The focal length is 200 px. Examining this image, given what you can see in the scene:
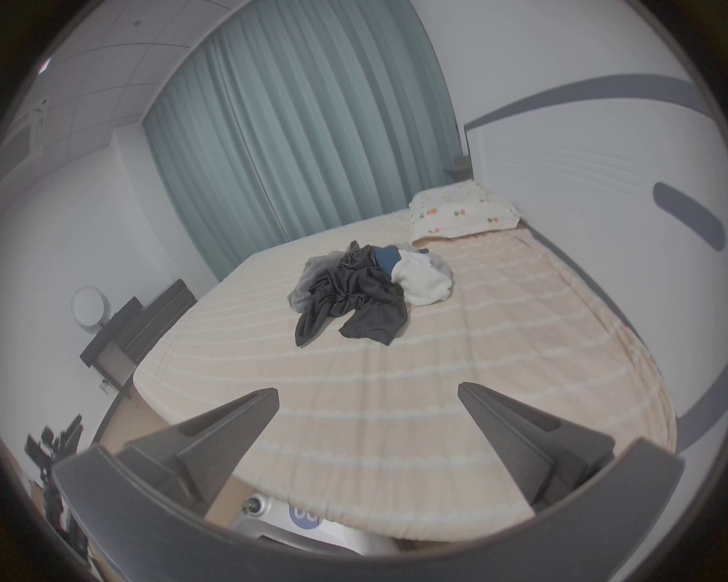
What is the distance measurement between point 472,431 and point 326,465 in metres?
0.23

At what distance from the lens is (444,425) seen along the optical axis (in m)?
0.24

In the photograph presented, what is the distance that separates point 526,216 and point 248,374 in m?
1.03

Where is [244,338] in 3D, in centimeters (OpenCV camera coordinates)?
(-41.0, 16.3, 60.8)

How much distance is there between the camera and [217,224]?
1952 millimetres

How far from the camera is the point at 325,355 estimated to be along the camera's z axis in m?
0.44

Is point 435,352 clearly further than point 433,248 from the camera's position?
No

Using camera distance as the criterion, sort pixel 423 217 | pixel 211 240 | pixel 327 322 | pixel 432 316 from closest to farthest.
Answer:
pixel 432 316, pixel 327 322, pixel 423 217, pixel 211 240

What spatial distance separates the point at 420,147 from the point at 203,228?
2.63m

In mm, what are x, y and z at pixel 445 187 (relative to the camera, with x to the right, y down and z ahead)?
(495, -629, 1045)

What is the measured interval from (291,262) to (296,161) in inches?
39.43

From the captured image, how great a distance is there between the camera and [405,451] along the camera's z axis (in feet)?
0.77

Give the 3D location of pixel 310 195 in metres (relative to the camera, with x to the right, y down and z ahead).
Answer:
(-0.464, -0.852, 1.599)

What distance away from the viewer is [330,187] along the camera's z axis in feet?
5.03

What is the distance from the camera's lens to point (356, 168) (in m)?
1.41

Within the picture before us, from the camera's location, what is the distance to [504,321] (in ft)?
1.15

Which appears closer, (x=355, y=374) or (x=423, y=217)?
(x=355, y=374)

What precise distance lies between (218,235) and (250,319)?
2.09 m

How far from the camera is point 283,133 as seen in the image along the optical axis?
4.238 feet

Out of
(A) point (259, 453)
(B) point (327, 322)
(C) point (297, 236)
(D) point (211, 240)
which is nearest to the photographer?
(A) point (259, 453)

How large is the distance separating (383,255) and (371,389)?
0.38 metres

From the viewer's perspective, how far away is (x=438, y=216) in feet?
2.32

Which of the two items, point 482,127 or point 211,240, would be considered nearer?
point 482,127
